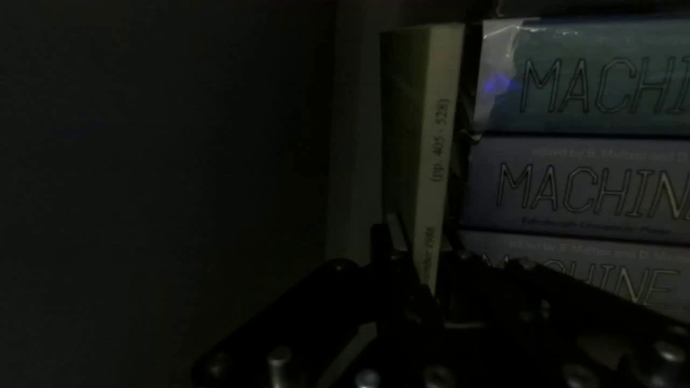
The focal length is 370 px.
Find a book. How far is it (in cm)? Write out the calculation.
Position in the image: (600, 187)
Opposite edges: (573, 235), (576, 138)
Size in pixels = sqrt((576 - 573)^2 + (235 - 138)^2) = 97 px
True size ≈ 4.1 cm
Distance = focal length * true size / size in pixels = 370 * 4.1 / 97 = 15.6 cm
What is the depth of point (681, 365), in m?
0.080
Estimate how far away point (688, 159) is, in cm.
13.6
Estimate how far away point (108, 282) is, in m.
0.103
